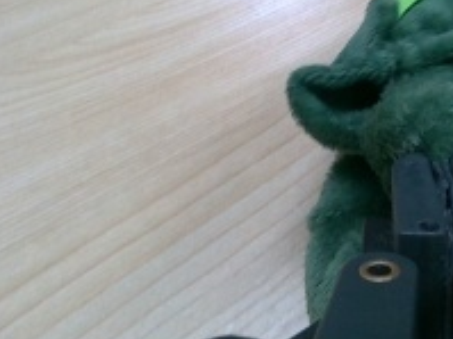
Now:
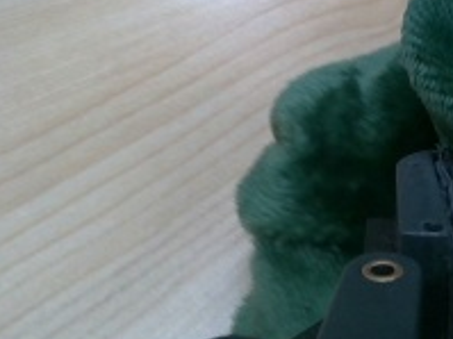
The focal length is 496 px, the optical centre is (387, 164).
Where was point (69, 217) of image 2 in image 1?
[195, 266]
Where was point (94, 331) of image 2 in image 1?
out of view
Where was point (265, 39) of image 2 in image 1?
hidden
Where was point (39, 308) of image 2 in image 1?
out of view
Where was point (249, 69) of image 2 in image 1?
hidden
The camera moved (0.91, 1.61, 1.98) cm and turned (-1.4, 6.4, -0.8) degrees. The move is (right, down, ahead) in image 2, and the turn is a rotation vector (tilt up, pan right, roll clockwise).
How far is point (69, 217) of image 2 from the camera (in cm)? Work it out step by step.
Same point in image 1: (195, 266)
Lens distortion: small
Corrected for the turn = (195, 266) rotated by (1.4, -6.4, 0.8) degrees = (128, 255)
Disparity in x = 128 - 69 = 59 px
Pixels from centre = 128 - 387 = -259 px
Depth = (focal length * move right - pixels from centre * move ahead) / disparity = (496 * 0.91 - (-259) * 1.98) / 59 = (451.36 - (-512.82)) / 59 = 964.18 / 59 = 16.3 cm
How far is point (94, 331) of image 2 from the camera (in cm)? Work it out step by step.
Same point in image 1: out of view, so can't triangulate
Estimated depth ~ 14.3 cm
